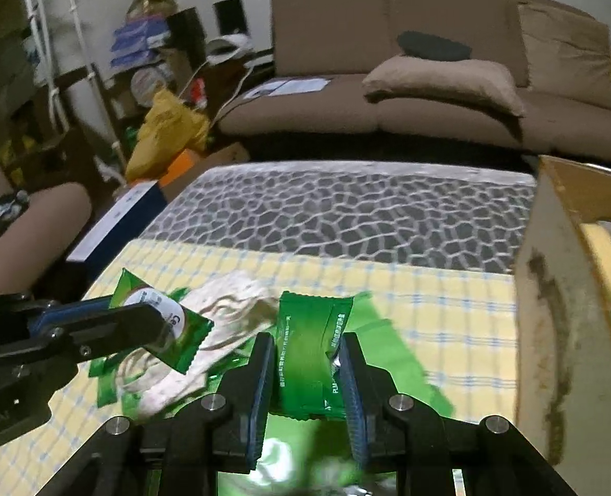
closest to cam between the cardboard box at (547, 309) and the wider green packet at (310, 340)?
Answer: the wider green packet
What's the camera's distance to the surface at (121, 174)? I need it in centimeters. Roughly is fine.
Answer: around 119 cm
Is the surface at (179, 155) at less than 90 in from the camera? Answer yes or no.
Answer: yes
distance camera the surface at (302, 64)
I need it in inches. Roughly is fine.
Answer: around 56 in
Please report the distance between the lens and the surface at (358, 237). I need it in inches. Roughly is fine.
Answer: around 17 in
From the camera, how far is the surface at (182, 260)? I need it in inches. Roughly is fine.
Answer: around 18 in
